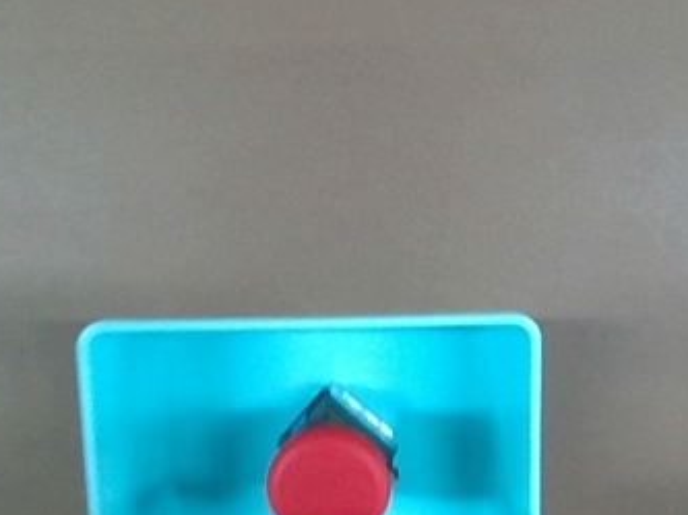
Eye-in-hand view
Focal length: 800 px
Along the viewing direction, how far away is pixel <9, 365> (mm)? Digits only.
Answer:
326
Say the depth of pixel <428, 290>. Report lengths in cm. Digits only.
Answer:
31.8
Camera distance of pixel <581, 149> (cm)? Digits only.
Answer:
31.5
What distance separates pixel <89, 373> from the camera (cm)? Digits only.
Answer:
25.4
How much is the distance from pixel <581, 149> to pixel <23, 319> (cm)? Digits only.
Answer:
23.0
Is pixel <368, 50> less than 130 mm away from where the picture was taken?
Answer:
no
